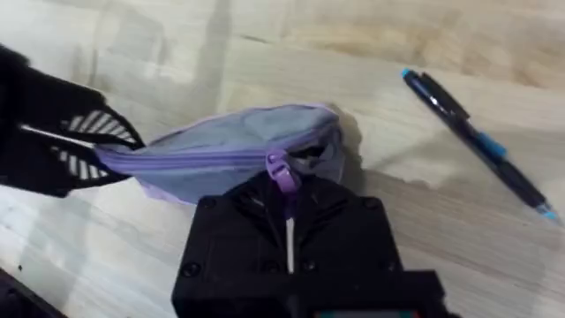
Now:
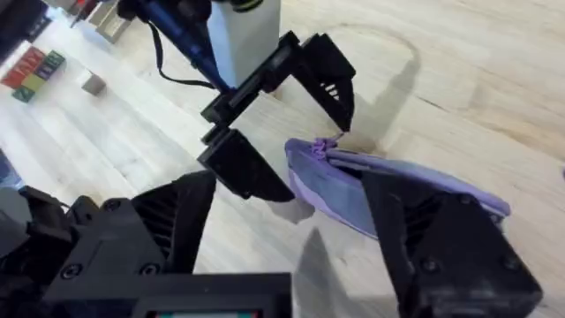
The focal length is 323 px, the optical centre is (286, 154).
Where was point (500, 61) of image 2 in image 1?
out of view
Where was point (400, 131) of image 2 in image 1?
[232, 86]
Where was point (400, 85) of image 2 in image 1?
[217, 27]
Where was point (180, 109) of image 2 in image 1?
hidden
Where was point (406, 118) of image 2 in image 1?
[234, 68]
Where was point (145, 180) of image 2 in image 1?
[28, 226]
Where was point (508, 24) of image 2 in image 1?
out of view
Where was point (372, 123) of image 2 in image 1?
[203, 86]
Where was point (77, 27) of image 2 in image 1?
out of view
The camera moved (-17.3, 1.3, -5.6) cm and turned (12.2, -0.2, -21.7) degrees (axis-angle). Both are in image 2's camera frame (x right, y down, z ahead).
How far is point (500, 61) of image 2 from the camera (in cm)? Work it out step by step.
Match in image 1: out of view, so can't triangulate
Estimated depth ≈ 37.6 cm
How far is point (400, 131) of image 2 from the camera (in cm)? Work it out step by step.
Match in image 1: (232, 86)
Lens distortion: small
With the camera's turn undone = (232, 86) rotated by (-12.2, 0.2, 21.7) degrees = (250, 140)
Disparity in x = 250 - 400 = -150 px
Pixels from centre = 250 - 286 = -36 px
Depth = (focal length * move right - pixels from centre * move ahead) / disparity = (323 * (-17.3) - (-36) * (-5.6)) / (-150) = (-5587.9 - 201.6) / (-150) = -5789.5 / (-150) = 38.6 cm
